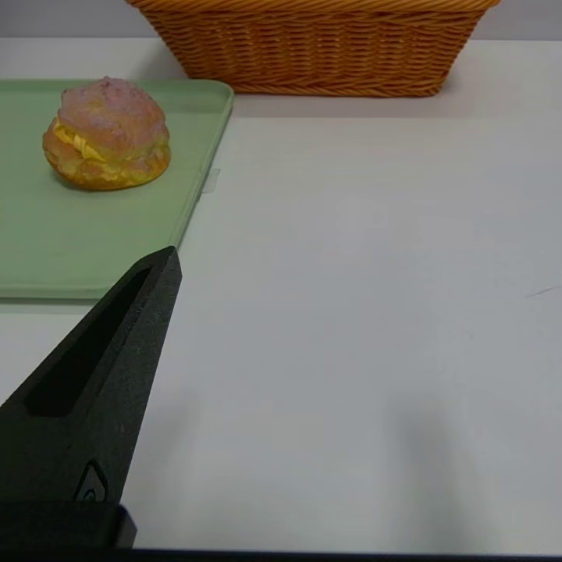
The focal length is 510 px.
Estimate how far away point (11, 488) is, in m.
0.061
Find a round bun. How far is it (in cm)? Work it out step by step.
Pixel: (106, 137)
Edge pixels: (42, 146), (165, 122)
Size in the image = √((165 − 42)² + (146 − 122)²) = 125 px
Physical size ≈ 7.9 cm
Depth = focal length × physical size ÷ size in the image = 510 × 7.9 ÷ 125 = 32.2 cm
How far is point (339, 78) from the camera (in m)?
0.437
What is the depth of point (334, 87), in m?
0.446
